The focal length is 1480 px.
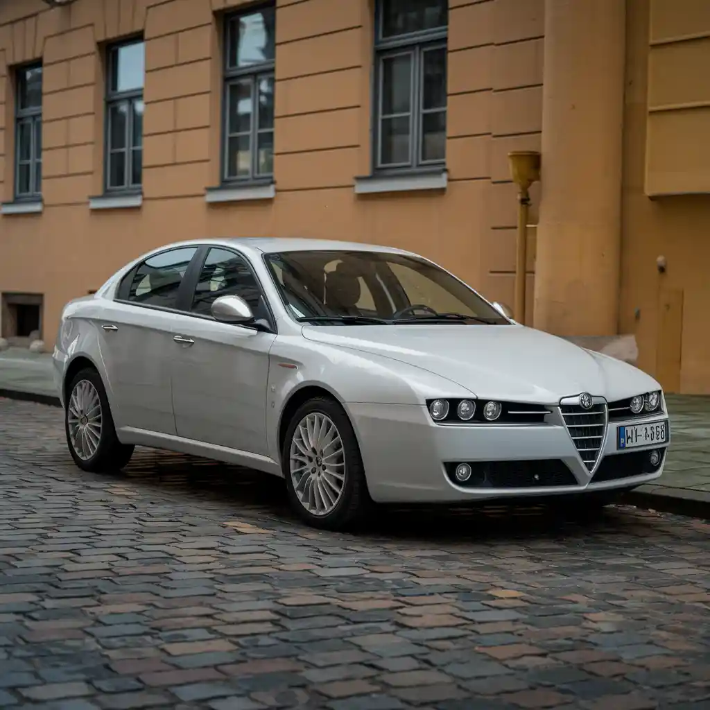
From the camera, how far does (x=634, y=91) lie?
13844 mm

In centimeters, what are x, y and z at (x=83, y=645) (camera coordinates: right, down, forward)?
(-89, 95, 485)

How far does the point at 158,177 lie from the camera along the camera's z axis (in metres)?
20.2

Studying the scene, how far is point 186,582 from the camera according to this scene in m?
5.90

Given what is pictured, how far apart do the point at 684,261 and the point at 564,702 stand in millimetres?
9831

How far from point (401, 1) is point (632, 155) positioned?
379 centimetres

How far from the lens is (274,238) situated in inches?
344

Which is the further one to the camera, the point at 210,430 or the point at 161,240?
the point at 161,240

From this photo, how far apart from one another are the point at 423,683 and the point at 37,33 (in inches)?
791

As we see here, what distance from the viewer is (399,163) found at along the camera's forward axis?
16.4 m

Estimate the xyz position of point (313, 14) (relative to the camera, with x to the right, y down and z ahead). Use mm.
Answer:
(-489, -3971, 17281)

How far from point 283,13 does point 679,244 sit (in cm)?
641

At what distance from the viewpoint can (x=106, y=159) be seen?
71.5 ft

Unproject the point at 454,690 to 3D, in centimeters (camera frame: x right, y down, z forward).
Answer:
(29, 99, 439)

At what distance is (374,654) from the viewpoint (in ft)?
15.7

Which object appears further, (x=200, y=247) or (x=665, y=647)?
(x=200, y=247)

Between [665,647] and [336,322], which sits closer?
[665,647]

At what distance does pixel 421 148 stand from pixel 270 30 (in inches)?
131

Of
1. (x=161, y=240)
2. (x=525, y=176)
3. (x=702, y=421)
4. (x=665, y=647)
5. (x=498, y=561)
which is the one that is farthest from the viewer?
(x=161, y=240)

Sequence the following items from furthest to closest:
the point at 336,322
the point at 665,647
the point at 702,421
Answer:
the point at 702,421 → the point at 336,322 → the point at 665,647

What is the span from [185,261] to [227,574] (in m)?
3.13

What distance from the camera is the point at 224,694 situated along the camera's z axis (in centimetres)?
430

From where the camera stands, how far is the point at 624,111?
13.9m
